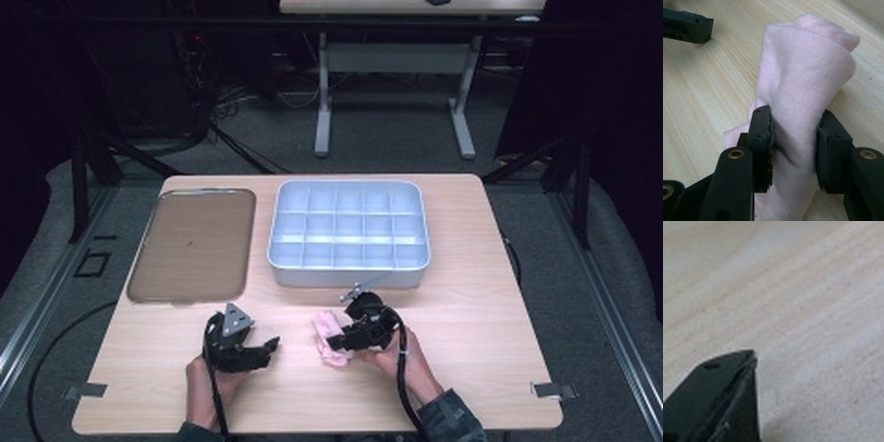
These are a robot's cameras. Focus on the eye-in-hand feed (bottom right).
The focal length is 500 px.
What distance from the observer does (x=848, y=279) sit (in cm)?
12.9

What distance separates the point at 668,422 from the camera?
7.0 cm

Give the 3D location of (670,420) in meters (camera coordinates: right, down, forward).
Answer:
(-0.014, 0.012, 0.071)

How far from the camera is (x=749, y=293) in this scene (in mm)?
131

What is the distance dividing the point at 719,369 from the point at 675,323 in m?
0.047

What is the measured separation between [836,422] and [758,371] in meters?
0.022

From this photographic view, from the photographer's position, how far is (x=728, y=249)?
141mm

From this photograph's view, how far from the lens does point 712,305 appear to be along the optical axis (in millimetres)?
131

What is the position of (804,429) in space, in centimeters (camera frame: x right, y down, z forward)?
(0.7, 2.1, 10.8)

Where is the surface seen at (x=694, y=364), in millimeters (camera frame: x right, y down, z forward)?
(-18, 8, 122)

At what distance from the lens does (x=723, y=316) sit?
129 mm

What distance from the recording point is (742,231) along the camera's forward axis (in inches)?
5.67

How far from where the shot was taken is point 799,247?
0.452 feet

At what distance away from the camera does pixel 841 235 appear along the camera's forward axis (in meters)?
0.138
